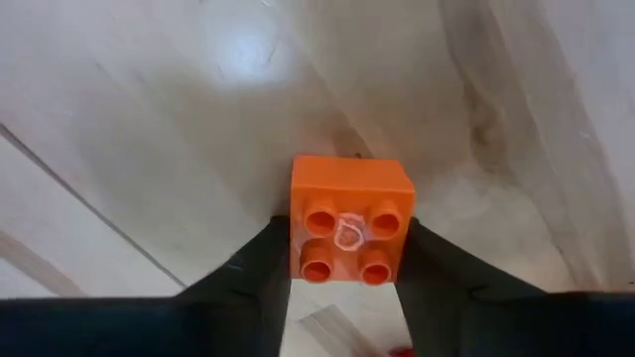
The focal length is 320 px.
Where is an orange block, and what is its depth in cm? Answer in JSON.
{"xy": [351, 192], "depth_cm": 8.3}
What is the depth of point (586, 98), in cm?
9.1
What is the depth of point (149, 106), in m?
0.092
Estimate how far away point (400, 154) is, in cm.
9.9
